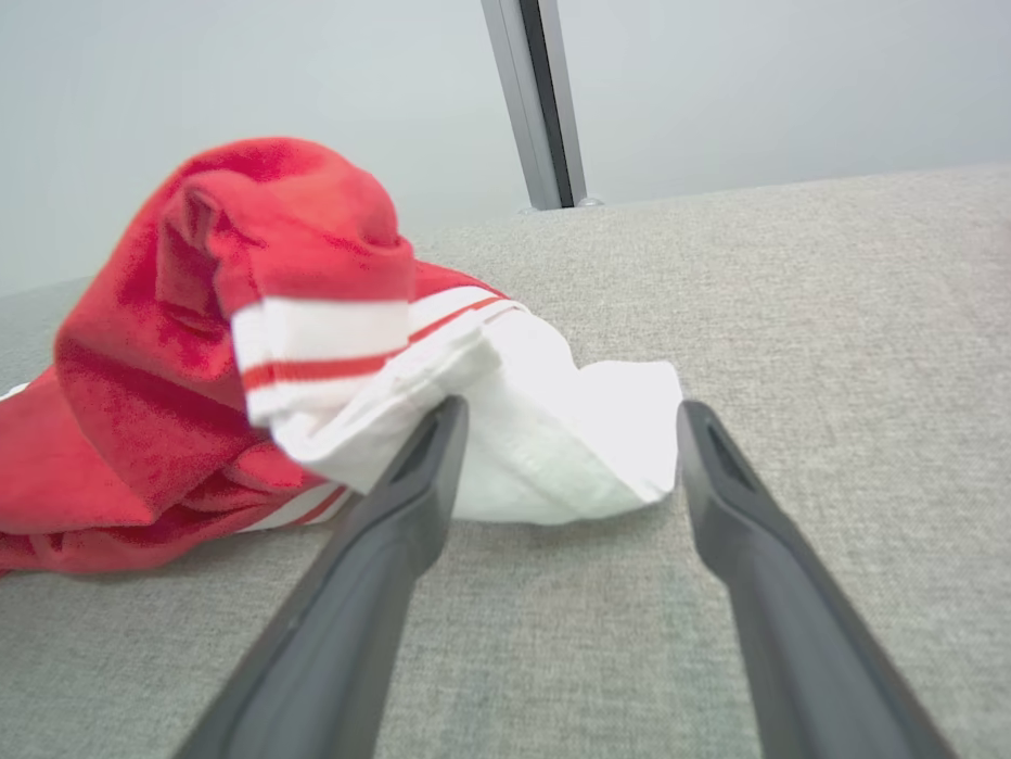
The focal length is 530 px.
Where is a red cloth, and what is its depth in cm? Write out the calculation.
Location: (86, 508)
Edges: (74, 308), (305, 521)
Size in the image = √((305 - 74)² + (521 - 308)²) = 314 px
Actual size ≈ 8.3 cm
Distance = focal length × actual size / size in the image = 530 × 8.3 / 314 = 14.0 cm
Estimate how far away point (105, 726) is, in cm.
13.4
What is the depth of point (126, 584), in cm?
16.7
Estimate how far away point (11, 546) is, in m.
0.168
